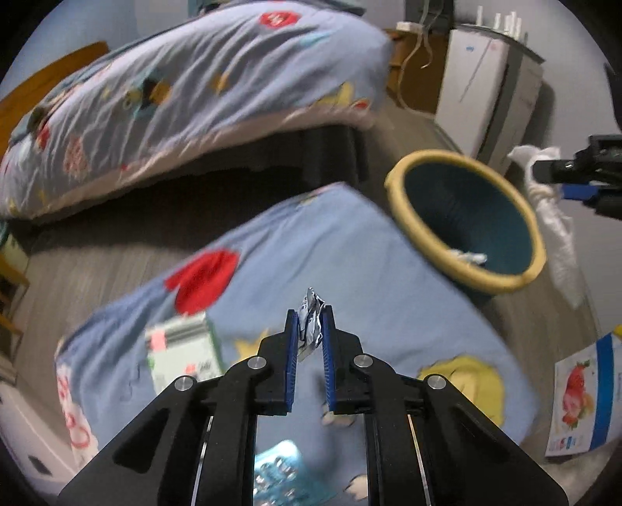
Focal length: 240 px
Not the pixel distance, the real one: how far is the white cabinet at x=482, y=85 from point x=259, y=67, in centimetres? My estimate is 75.9 cm.
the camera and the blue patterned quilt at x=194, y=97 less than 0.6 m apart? Yes.
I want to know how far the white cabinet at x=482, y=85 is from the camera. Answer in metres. 0.498 m, roughly.
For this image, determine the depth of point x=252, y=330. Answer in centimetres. Its depth is about 21.3 cm.
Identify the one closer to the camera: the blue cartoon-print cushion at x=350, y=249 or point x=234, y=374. It's point x=234, y=374.
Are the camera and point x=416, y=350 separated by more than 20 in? No.
